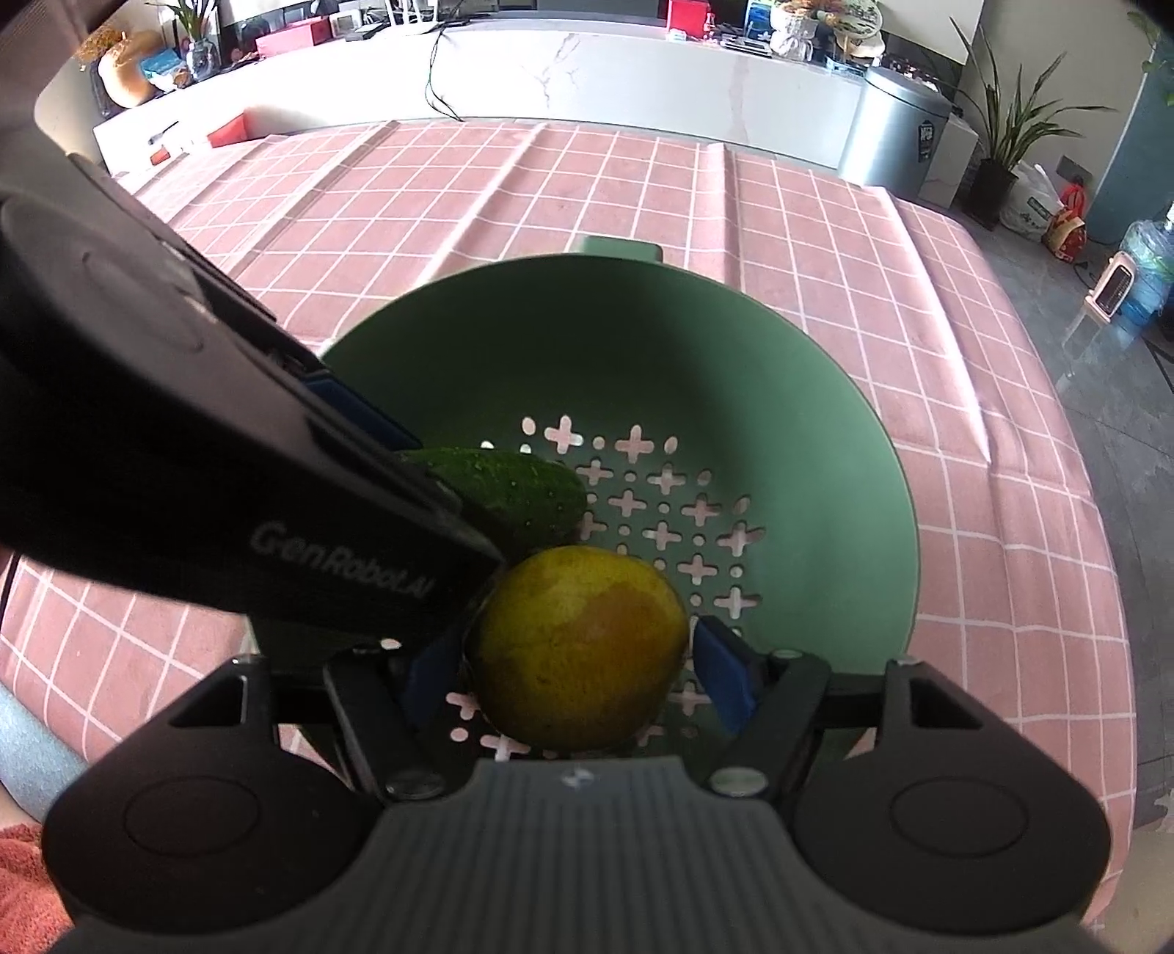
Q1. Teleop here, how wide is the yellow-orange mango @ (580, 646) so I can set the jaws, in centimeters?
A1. 5.0

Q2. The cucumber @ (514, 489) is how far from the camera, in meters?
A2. 0.167

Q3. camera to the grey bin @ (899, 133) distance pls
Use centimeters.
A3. 98.5

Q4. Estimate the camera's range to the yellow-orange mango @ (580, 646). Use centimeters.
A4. 12.3

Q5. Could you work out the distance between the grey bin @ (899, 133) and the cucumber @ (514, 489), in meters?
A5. 1.477

